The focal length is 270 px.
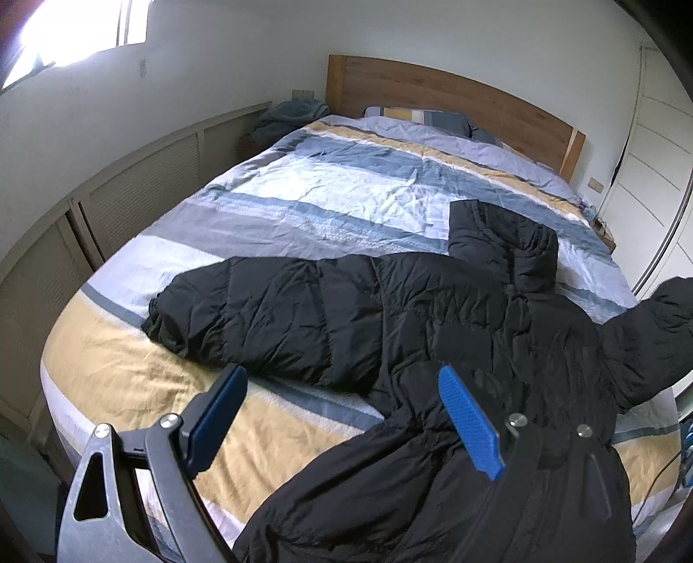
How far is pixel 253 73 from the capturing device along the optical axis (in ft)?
3.86

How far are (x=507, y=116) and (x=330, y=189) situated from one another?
1.46 m

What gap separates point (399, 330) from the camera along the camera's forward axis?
0.34 m

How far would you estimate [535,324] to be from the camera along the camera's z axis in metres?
0.38

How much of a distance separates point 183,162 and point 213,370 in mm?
1214

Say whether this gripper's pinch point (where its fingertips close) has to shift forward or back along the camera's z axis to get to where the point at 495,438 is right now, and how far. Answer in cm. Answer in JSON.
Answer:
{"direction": "back", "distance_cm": 7.1}

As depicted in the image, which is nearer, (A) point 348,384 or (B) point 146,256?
(A) point 348,384

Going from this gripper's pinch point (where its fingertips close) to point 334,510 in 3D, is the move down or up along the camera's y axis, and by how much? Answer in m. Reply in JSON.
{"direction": "down", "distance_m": 0.163}

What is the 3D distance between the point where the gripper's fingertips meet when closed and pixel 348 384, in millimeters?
183

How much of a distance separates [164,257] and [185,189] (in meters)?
0.97

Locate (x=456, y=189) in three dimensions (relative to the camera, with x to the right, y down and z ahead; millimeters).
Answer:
(389, -342, 815)

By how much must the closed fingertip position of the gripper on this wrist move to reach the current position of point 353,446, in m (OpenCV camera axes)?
(0.011, 0.120, 0.100)

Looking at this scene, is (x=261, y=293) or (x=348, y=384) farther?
(x=261, y=293)

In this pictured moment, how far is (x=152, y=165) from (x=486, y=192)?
55.07 inches

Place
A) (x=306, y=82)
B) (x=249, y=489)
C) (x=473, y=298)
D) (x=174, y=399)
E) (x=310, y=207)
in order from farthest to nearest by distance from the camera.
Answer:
(x=306, y=82), (x=310, y=207), (x=473, y=298), (x=174, y=399), (x=249, y=489)

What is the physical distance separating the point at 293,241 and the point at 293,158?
1.612 ft

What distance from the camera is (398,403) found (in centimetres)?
27.4

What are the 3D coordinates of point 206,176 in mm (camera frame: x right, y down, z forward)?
(-766, -634, 1264)

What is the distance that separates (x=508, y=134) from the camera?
1.27 metres

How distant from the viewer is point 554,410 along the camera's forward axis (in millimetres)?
263

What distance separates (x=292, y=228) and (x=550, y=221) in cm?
100.2

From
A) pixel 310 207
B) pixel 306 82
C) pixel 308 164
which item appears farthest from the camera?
pixel 306 82

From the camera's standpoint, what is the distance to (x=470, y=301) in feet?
1.28

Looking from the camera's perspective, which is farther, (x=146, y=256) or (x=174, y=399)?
(x=146, y=256)

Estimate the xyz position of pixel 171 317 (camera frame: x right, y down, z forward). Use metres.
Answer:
(-0.216, 0.035, 0.286)

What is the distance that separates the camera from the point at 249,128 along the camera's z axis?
143.7cm

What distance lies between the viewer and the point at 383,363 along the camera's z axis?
1.018 feet
